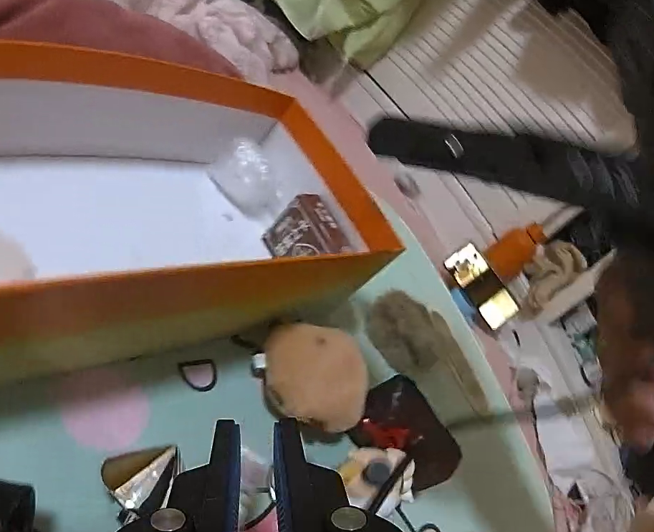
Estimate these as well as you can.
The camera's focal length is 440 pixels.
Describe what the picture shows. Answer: A black gripper points at a cluttered pale green surface holding a large box with orange edges, a round tan fuzzy object and various small items, with more clutter in the background.
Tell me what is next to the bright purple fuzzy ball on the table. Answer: There is no bright purple fuzzy ball; the round fuzzy object on the table is tan, and a dark reddish-black item is beside it.
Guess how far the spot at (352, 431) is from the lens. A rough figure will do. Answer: Maybe 0.19 metres.
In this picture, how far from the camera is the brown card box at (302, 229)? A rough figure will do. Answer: 0.25 metres from the camera.
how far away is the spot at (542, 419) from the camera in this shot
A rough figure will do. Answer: I'd say 0.72 metres.
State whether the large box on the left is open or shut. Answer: Open
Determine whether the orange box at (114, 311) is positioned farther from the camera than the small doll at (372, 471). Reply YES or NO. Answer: NO.
